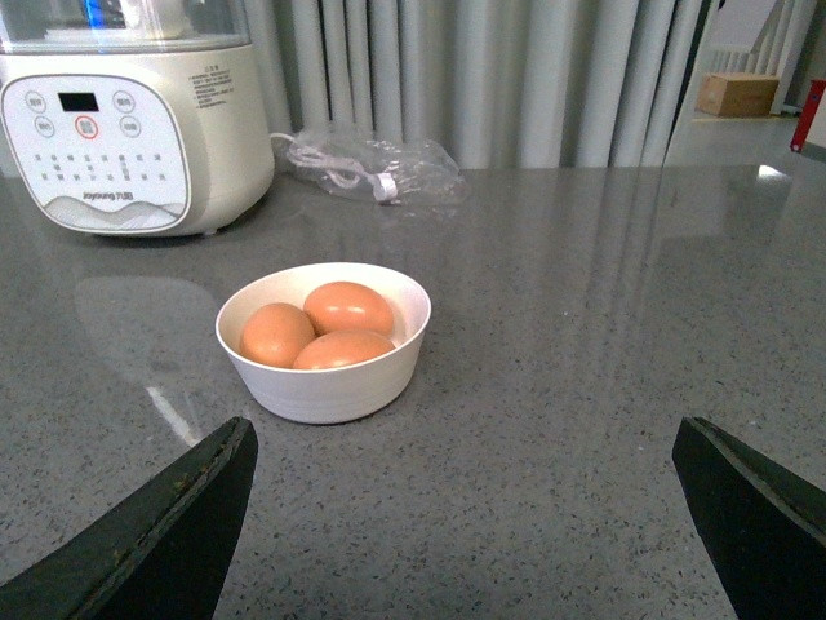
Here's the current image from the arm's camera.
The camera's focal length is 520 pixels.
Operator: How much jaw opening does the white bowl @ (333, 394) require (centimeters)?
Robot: It measures about 10.5 centimeters.
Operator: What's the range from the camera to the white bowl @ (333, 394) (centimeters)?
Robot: Close to 25.3 centimeters.
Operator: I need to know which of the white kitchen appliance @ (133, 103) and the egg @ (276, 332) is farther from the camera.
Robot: That's the white kitchen appliance.
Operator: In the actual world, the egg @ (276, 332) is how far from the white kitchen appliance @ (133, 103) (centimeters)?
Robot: It comes to 26.4 centimeters.
